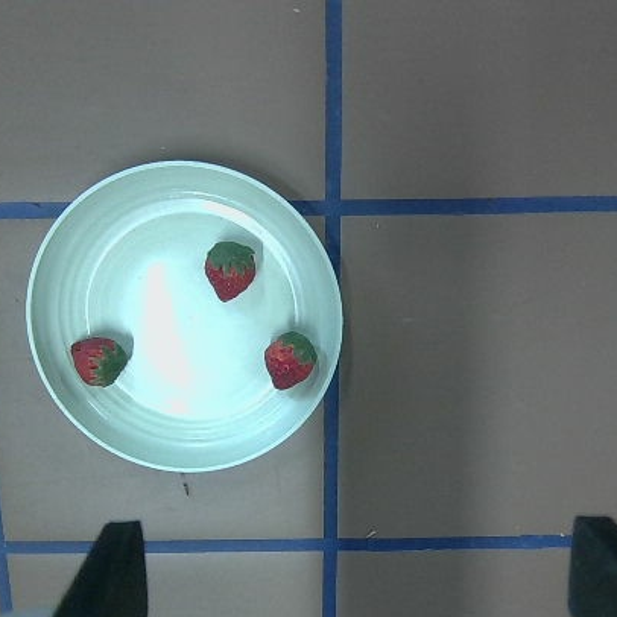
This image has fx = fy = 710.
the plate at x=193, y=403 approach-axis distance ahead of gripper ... 12 in.
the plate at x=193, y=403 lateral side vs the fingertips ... Left.
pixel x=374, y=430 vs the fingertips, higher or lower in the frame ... Higher.
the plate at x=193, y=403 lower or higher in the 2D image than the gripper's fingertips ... Higher.
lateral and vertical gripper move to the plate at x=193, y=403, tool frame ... 4 in to the left and 2 in down.
